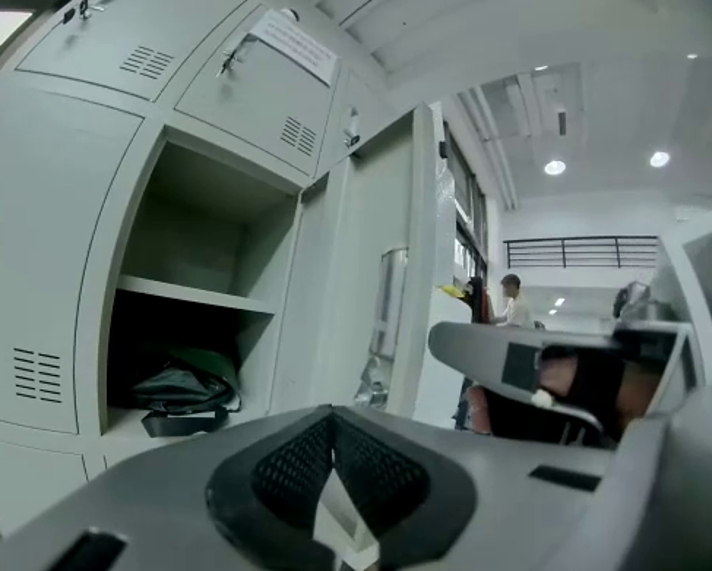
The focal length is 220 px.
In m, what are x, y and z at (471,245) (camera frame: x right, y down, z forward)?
(2.237, -0.782, 4.070)

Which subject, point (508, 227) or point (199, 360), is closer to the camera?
point (199, 360)

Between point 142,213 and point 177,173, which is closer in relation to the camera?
point 177,173

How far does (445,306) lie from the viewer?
28.42 inches

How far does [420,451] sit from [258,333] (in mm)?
426

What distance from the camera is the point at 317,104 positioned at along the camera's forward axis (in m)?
0.407

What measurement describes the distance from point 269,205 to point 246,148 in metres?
0.202

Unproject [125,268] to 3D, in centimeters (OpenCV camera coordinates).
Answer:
(-60.1, -5.2, 40.1)

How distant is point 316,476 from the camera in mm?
82

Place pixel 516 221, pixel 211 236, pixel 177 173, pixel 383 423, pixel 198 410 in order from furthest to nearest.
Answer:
pixel 516 221 > pixel 211 236 > pixel 177 173 > pixel 198 410 > pixel 383 423

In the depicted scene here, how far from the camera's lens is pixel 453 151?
3943 mm

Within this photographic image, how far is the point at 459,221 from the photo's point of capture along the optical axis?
141.52 inches

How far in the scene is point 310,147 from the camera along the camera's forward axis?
39.3cm

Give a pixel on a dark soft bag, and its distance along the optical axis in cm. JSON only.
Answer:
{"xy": [183, 391], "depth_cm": 27.9}

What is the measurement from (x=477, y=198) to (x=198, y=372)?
618.4 cm

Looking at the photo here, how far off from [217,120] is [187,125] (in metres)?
0.048

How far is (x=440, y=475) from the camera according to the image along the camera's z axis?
4.9cm

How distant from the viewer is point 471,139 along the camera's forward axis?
3.867 metres
